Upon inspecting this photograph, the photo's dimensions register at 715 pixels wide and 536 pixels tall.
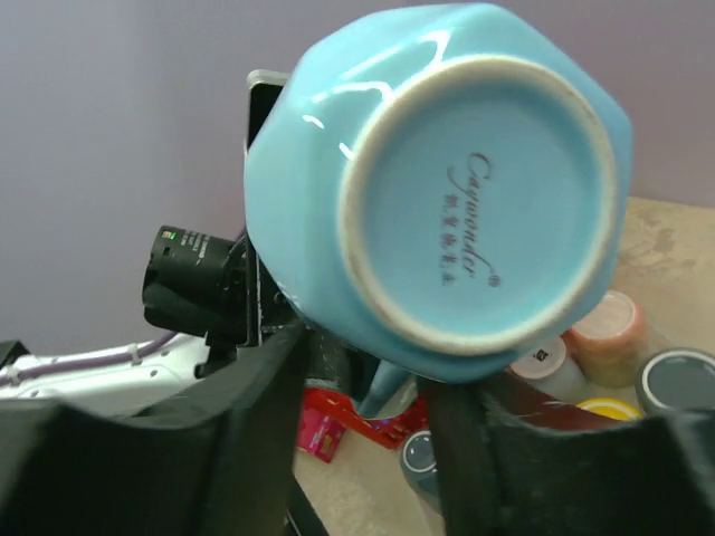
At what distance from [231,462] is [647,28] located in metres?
0.662

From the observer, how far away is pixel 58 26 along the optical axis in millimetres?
566

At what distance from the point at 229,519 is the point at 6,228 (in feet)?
2.545

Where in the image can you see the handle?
(385,385)

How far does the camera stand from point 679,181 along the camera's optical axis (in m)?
0.637

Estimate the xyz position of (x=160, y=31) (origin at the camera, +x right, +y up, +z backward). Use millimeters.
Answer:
(-286, 338, -604)

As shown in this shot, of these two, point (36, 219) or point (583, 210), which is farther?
point (36, 219)

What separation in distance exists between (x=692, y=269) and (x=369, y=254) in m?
0.668

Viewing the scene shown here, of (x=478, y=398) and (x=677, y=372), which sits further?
(x=677, y=372)

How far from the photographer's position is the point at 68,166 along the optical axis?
637 millimetres

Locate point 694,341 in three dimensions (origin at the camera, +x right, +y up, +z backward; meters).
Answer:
(0.394, -0.080, -0.522)

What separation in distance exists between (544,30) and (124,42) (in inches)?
23.13

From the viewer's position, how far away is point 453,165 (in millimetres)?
72

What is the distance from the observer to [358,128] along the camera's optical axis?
2.79 inches

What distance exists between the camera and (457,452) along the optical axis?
0.298 ft

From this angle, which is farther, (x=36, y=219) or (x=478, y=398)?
(x=36, y=219)

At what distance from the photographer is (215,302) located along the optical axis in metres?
0.283

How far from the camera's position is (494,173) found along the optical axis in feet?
0.241
